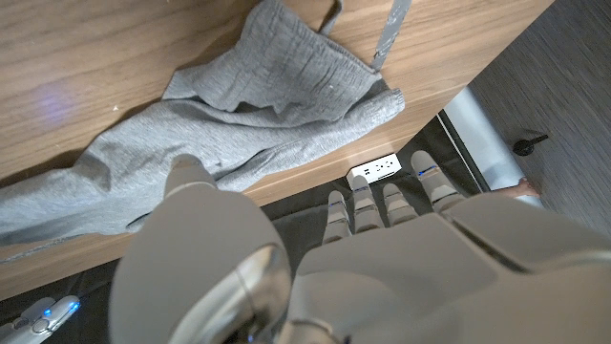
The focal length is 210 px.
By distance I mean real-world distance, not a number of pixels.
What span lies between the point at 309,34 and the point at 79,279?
84.1 centimetres

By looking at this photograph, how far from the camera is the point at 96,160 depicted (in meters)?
0.190

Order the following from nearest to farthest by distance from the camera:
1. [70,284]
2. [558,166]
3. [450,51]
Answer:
[450,51], [70,284], [558,166]

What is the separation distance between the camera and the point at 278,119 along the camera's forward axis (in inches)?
7.08

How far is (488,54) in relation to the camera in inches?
11.90

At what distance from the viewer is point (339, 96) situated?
183mm

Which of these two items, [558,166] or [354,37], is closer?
[354,37]

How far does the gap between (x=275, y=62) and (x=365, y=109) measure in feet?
0.409

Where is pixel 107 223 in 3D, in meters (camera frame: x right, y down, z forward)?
(-0.309, 0.058, 0.329)

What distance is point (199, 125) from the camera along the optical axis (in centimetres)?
17.6

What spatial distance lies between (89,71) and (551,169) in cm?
173.8

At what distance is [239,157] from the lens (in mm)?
199

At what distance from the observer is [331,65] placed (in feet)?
0.491

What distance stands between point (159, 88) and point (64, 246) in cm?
43.6

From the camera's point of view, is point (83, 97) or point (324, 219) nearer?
point (83, 97)

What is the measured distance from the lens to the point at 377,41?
0.206m

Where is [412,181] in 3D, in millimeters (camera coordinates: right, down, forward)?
(334, -3, 661)

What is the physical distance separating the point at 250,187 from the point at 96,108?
0.998 ft

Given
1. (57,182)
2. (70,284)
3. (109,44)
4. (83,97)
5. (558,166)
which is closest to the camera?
(109,44)

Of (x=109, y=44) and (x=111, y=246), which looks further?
(x=111, y=246)

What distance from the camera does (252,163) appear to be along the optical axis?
0.280 metres

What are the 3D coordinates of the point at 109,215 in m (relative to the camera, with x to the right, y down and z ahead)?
(-0.286, 0.044, 0.307)
